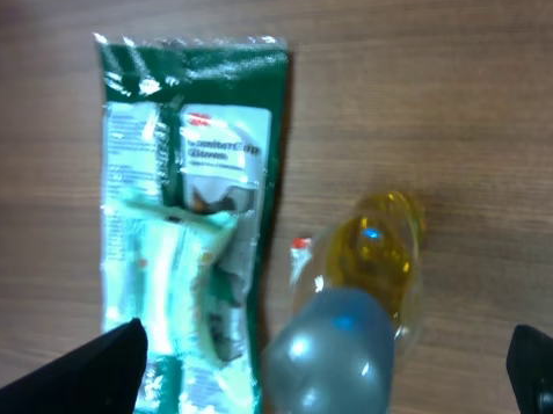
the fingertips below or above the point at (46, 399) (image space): above
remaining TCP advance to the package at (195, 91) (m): 0.187
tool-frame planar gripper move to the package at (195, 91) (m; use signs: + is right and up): [-0.089, 0.036]
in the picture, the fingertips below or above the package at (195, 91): below
